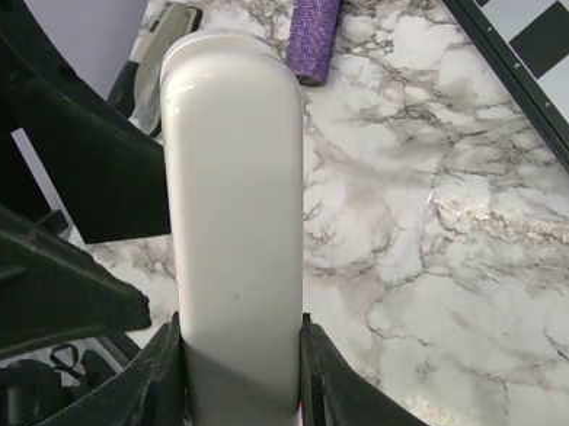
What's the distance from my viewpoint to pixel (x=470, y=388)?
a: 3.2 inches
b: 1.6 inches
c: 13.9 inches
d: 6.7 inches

c

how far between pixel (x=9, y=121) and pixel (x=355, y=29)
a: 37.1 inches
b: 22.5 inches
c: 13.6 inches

c

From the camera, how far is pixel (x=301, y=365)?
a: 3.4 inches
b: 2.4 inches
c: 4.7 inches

c

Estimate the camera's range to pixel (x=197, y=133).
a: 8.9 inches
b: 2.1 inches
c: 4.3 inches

c

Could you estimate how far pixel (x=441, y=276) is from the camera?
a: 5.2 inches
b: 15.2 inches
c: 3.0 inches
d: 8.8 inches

b

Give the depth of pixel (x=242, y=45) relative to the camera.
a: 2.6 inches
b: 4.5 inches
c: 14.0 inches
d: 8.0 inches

b

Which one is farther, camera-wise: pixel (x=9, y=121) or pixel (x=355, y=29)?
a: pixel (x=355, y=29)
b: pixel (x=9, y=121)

a

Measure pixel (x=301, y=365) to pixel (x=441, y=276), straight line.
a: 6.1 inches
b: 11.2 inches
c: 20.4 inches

b

